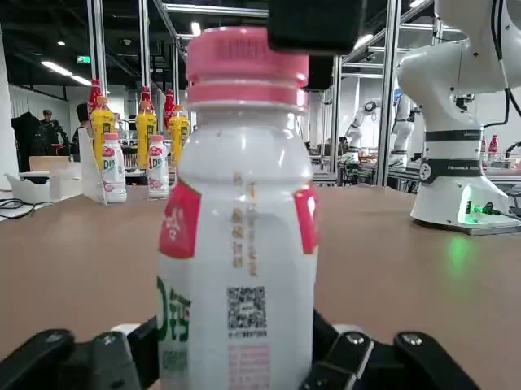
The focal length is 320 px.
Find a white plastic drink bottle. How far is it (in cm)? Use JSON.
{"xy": [238, 240], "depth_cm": 9.4}
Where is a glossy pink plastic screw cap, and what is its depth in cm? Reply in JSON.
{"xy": [232, 64], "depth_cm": 9.6}
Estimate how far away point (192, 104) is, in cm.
10.1
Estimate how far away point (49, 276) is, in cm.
40.8
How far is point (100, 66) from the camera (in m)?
1.167
